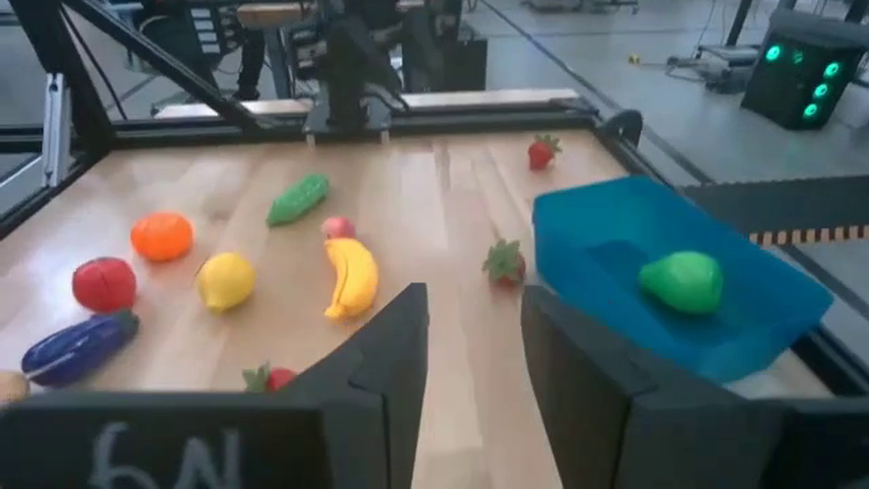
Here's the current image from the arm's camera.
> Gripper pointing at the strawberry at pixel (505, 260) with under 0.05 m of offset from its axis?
no
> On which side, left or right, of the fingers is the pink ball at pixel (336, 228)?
left
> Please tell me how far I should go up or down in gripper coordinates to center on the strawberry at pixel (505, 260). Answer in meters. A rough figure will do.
0.09 m down
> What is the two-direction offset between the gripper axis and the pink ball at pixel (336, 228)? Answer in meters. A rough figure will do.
0.11 m left, 0.08 m down
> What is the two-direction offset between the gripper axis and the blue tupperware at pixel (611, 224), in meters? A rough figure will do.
0.16 m right, 0.08 m down
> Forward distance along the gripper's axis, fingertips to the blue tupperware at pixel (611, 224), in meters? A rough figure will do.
0.31 m
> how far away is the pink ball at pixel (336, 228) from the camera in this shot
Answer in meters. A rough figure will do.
0.43 m
